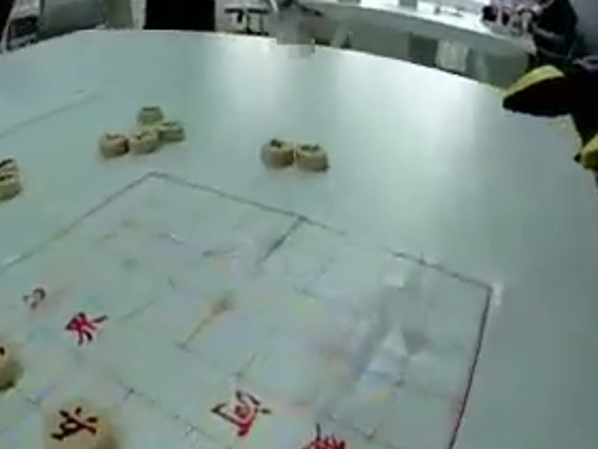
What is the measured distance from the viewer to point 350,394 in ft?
0.569

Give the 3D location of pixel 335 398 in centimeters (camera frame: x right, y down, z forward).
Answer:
(1.6, 6.9, 17.1)

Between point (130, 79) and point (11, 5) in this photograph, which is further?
point (11, 5)

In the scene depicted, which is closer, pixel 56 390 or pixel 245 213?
pixel 56 390

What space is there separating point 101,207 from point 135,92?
27.7 centimetres

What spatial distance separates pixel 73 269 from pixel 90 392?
0.086 meters

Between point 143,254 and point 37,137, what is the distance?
0.803ft

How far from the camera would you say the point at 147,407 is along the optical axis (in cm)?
15.6

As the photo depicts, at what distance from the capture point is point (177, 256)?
0.782ft

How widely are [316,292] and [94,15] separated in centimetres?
297.4

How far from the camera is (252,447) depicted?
14.7 cm

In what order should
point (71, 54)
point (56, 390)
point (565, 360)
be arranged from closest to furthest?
point (56, 390) < point (565, 360) < point (71, 54)

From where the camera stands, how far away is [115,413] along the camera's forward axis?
0.151 m

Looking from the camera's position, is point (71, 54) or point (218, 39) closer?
point (71, 54)

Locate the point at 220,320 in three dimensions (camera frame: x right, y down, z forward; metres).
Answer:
(-0.036, 0.044, 0.201)

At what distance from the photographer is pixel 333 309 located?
0.703 ft

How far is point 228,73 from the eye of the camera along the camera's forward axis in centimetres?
58.8

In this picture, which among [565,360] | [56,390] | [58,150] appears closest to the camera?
[56,390]

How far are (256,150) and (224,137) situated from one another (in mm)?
39

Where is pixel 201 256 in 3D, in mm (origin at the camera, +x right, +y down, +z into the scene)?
(-53, 17, 240)

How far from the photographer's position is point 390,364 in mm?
188

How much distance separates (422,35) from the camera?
1.905m
